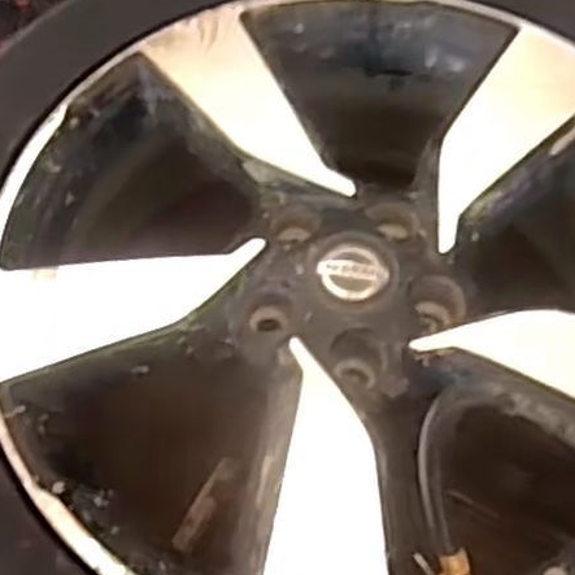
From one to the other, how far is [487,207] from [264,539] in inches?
10.69

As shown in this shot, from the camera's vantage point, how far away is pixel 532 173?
0.64 meters

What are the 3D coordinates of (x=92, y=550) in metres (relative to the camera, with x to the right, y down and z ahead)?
(-0.110, 0.148, 0.500)

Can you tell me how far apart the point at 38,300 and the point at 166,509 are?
0.961ft

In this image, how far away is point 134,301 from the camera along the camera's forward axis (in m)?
0.58

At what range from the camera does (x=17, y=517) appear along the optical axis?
19.74 inches

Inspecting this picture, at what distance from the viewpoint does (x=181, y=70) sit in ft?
2.18

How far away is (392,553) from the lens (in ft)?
1.66

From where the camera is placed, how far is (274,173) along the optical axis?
24.99 inches

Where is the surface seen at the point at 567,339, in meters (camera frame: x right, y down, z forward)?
(0.167, 0.031, 0.575)

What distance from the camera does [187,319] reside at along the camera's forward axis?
1.905ft

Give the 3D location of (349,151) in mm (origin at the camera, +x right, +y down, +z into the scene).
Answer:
(49, -112, 758)

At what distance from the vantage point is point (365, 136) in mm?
756

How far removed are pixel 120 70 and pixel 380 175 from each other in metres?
0.23

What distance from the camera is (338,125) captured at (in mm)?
758

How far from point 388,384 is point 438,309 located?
7.7 cm
